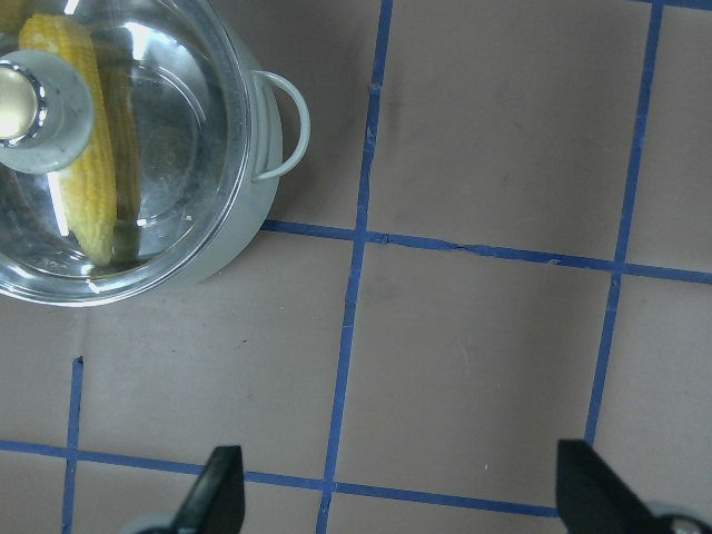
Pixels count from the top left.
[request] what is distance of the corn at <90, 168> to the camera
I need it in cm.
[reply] 38.3
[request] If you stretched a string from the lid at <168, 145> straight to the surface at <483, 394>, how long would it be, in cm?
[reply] 35.5
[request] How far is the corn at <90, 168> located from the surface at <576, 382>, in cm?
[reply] 45.2
